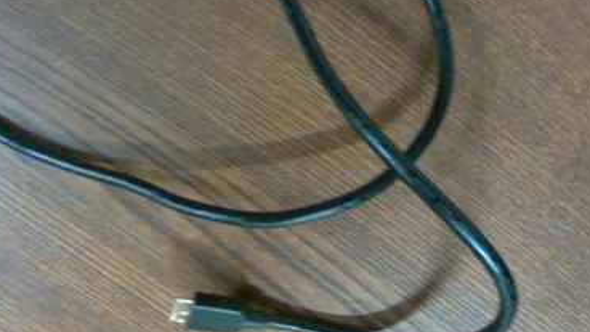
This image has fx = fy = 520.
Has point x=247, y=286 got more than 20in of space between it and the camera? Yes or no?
No.
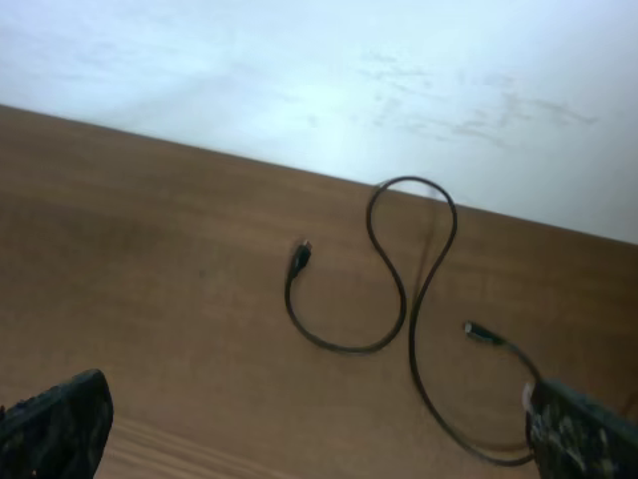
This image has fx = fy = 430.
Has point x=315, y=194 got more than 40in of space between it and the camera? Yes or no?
No.
